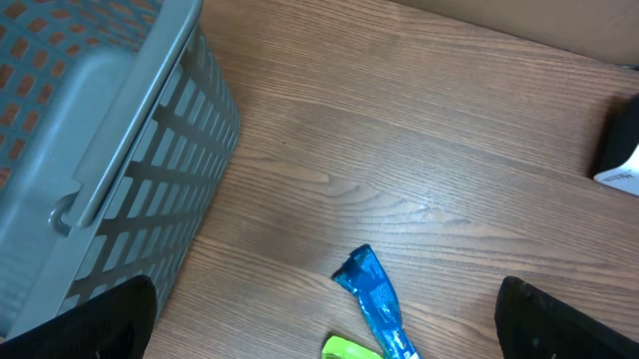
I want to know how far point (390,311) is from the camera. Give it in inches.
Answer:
It's about 14.6 inches away.
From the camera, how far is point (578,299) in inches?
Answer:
Maybe 15.6 inches.
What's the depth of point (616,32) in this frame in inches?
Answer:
15.1 inches from the camera.
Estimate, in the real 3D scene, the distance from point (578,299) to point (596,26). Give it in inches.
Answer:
Estimated: 13.1 inches.
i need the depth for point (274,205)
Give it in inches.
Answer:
Looks like 16.6 inches.
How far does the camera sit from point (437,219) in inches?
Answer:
About 16.2 inches from the camera.
